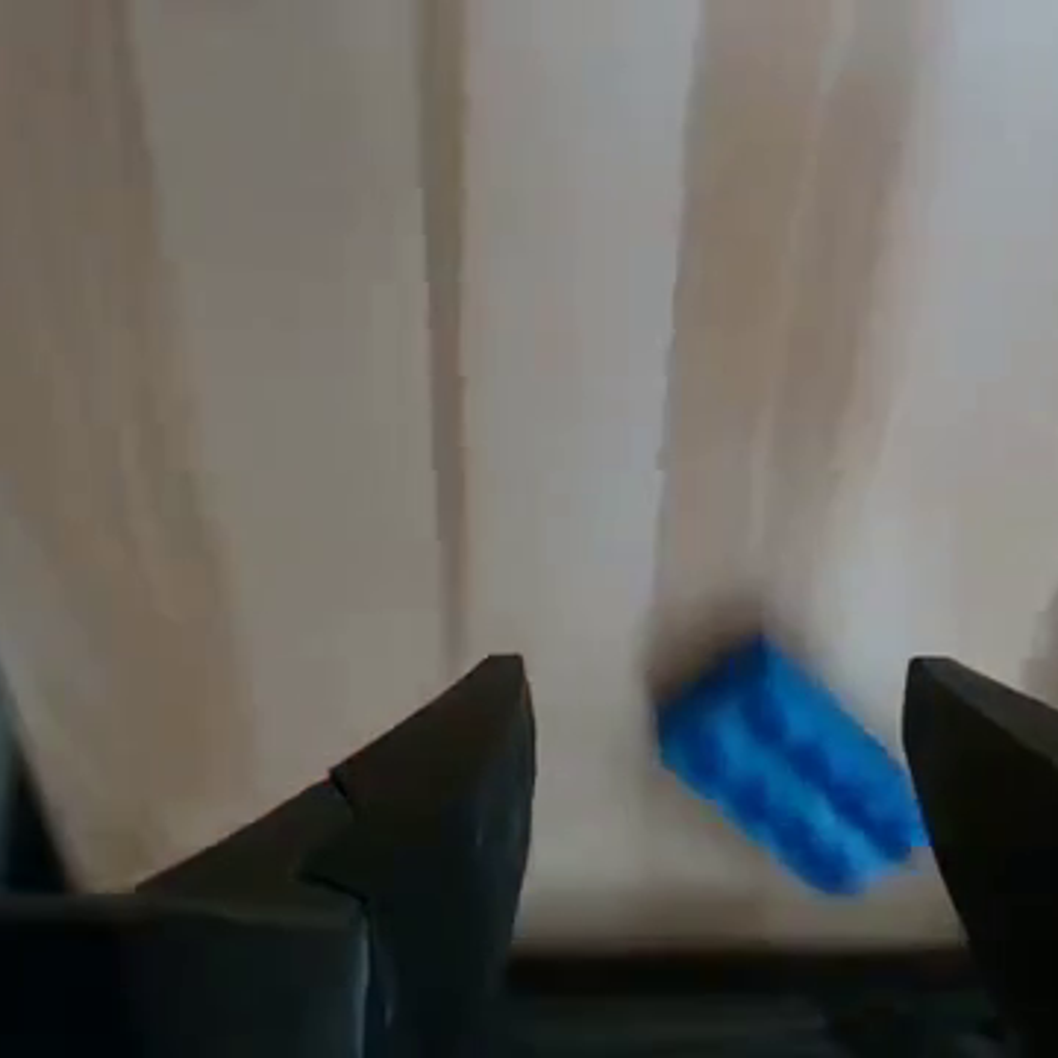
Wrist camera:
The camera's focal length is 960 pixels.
Can you tell whether the glossy blue plastic toy brick is broader than 2 centimetres?
a) Yes
b) No
a) Yes
Tell me the distance from the viewpoint to the glossy blue plastic toy brick.
a) 4.6 centimetres
b) 10.0 centimetres
c) 21.7 centimetres
d) 47.0 centimetres
c) 21.7 centimetres
